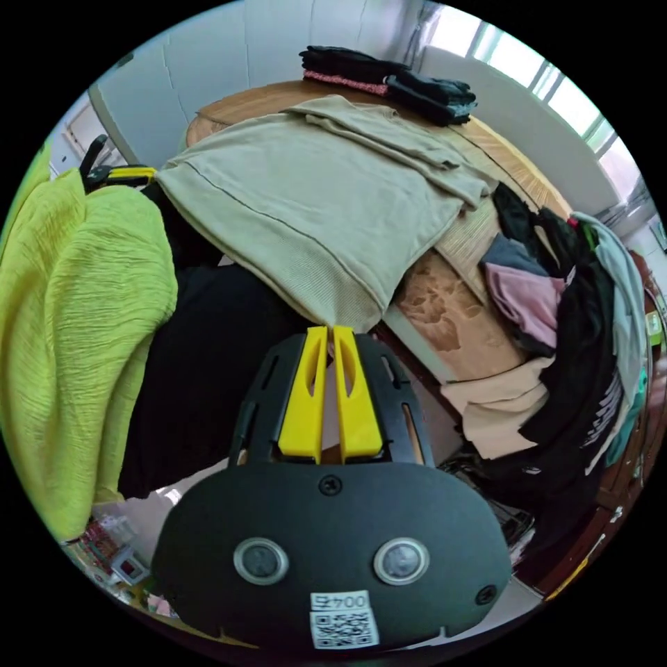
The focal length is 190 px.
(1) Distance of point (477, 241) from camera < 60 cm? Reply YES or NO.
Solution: YES.
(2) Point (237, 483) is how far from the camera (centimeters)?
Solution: 4.3 cm.
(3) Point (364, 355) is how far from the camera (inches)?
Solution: 3.8 in.
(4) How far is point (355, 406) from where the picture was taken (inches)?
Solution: 2.9 in.
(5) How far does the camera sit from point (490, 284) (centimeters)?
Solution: 23.5 cm.
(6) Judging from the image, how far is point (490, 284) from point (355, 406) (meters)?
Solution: 0.302 m.
